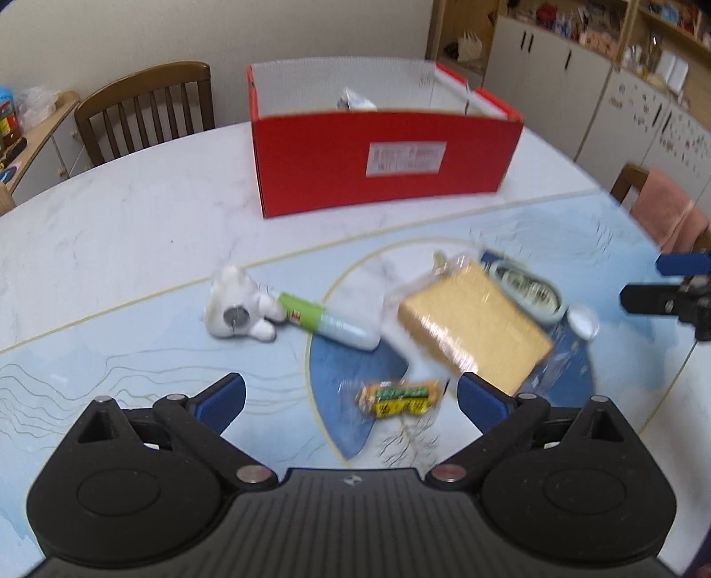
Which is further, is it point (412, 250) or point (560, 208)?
point (560, 208)

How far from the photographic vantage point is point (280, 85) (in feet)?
1.261

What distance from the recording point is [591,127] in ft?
4.848

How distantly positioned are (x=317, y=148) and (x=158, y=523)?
285 millimetres

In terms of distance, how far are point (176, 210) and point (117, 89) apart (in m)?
0.813

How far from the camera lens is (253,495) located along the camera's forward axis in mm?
52

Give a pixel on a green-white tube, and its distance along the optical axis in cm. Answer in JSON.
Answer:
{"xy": [327, 320], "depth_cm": 23.5}

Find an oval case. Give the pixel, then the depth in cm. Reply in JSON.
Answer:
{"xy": [527, 291], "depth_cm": 26.9}

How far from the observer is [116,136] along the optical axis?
790 millimetres

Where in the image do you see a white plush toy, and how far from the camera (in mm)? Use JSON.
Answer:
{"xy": [238, 307], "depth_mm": 220}

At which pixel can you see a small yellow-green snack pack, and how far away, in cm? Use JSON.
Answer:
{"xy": [397, 397], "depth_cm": 20.3}

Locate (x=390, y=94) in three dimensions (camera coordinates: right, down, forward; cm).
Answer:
(6.0, -30.8, 43.9)

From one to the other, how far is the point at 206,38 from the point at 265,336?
106.5 centimetres

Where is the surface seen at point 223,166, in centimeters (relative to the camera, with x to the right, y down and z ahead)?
(-16.4, -16.6, 38.0)

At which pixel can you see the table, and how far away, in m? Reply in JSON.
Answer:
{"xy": [111, 231], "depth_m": 0.305}

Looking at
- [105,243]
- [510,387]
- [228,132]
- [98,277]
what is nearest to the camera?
[510,387]

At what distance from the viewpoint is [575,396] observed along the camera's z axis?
222mm

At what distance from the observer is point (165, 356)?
0.226 metres

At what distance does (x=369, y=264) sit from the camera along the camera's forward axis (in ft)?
0.964

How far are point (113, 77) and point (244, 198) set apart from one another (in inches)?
36.72

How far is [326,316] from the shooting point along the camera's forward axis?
0.236m

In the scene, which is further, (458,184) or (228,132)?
(228,132)
